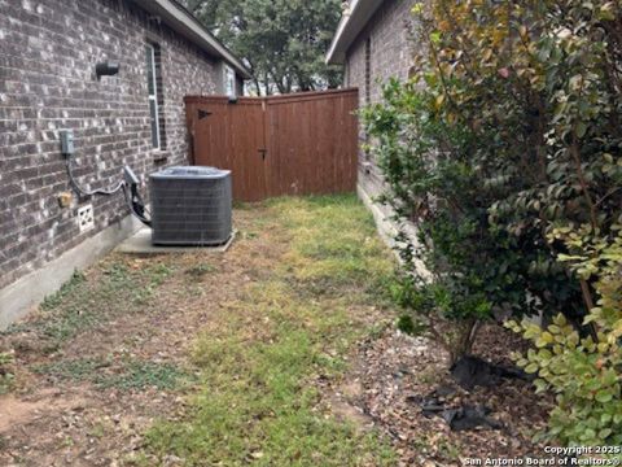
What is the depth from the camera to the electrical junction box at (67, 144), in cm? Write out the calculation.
Edge pixels: (66, 129), (67, 156)
Physical span parallel to the image plane ~ 25.0 cm
Span in the image = sqrt((67 - 66)**2 + (156 - 129)**2) = 27 px
Focal length ~ 530 px
Distance = focal length * physical span / span in the image = 530 * 25.0 / 27 = 490.7 cm
